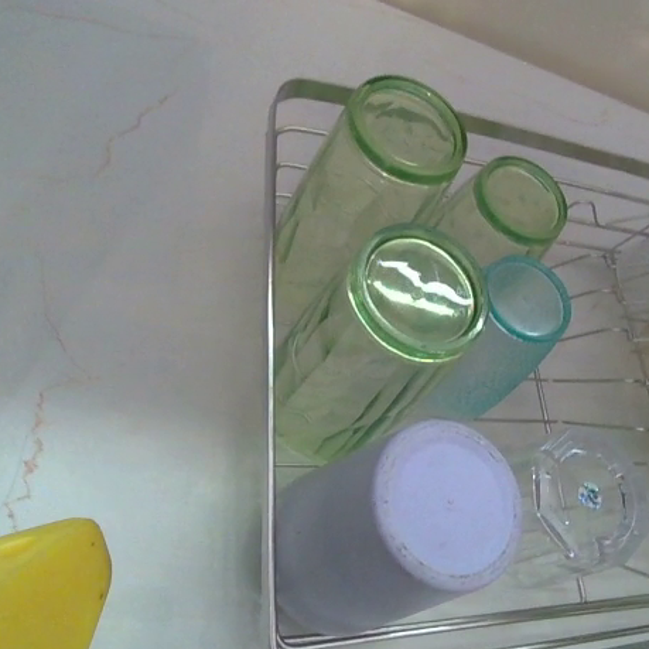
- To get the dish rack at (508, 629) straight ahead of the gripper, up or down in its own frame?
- down
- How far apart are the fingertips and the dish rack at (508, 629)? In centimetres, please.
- 30.1 centimeters
